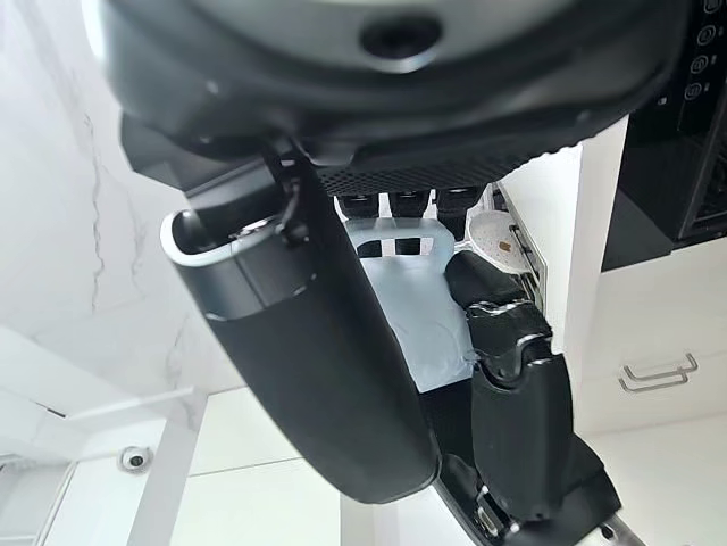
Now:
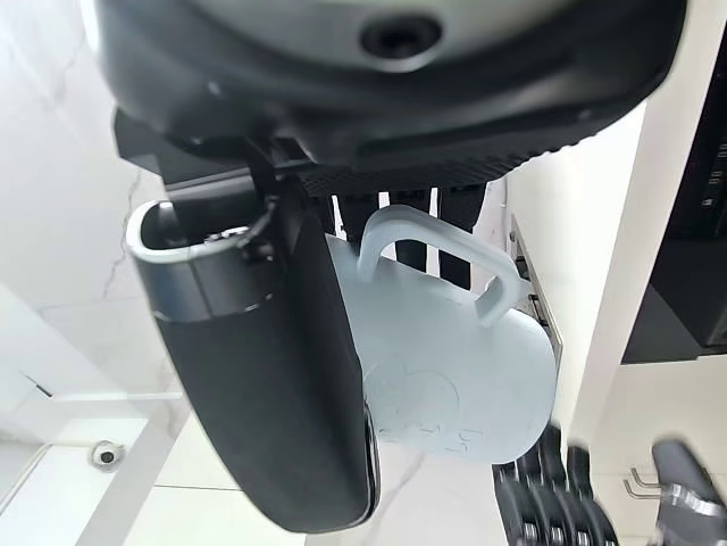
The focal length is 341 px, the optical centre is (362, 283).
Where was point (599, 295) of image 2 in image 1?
[574, 210]
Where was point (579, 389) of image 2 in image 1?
[568, 302]
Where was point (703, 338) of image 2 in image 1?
[674, 233]
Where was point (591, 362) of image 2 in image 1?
[574, 275]
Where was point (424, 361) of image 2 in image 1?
[427, 284]
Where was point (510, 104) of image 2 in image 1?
on the gripper
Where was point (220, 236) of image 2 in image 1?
moved
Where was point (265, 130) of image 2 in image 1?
on the gripper
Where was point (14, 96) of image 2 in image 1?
out of view
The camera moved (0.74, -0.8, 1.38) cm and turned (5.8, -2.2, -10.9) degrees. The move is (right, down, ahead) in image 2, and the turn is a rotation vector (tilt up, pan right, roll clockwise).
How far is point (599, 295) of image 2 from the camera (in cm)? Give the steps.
Match in image 1: (574, 210)
Lens distortion: small
Corrected for the turn = (574, 210) rotated by (-5.8, 2.2, 10.9) degrees = (597, 287)
Disparity in y = 287 - 295 = -8 px, too small to triangulate
Depth ≈ 34.4 cm
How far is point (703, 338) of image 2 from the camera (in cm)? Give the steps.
Match in image 1: (674, 233)
Lens distortion: small
Corrected for the turn = (674, 233) rotated by (-5.8, 2.2, 10.9) degrees = (699, 330)
Disparity in y = 330 - 338 = -8 px, too small to triangulate
Depth ≈ 39.3 cm
